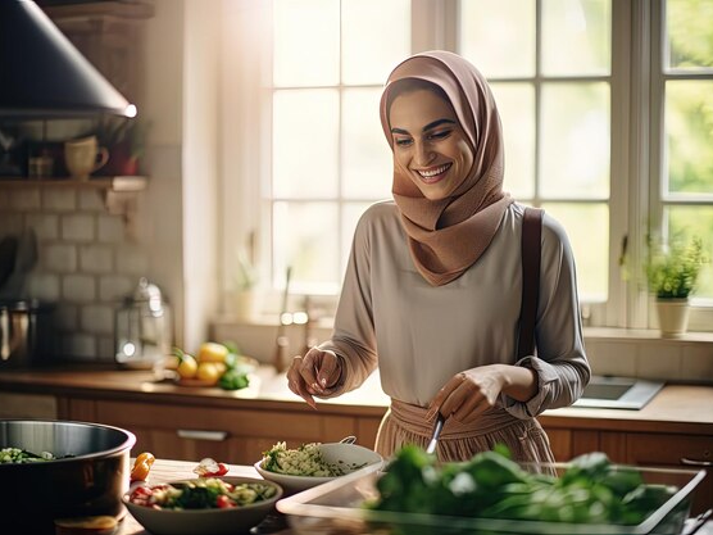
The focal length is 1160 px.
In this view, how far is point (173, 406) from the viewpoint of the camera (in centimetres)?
384

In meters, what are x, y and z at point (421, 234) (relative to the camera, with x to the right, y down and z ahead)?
(0.14, -0.07, 2.59)

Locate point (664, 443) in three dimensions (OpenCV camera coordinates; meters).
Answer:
(0.88, 0.50, 3.31)

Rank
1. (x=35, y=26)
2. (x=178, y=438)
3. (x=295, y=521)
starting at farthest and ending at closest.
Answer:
(x=178, y=438) > (x=35, y=26) > (x=295, y=521)

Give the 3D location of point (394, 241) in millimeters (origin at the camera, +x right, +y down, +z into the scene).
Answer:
(87, -59, 2680)

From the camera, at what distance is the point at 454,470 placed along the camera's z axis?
1736mm

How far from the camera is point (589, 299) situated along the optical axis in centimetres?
412

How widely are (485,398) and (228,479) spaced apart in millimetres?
498

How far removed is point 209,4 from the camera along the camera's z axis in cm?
436

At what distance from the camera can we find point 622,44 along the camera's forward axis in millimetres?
3994

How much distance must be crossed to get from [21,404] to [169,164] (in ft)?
3.28

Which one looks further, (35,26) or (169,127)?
(169,127)

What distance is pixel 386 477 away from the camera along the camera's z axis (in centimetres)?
172

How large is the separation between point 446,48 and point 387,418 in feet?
6.14

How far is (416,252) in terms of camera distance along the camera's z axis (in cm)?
261

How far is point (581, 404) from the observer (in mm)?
3534

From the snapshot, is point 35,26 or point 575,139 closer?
point 35,26

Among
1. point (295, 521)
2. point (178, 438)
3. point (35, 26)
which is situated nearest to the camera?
point (295, 521)

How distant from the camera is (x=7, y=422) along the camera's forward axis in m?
2.40

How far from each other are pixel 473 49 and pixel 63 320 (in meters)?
1.84

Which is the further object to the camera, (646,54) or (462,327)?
(646,54)

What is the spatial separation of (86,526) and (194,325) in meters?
2.28

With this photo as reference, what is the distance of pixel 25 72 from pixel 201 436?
1753 millimetres
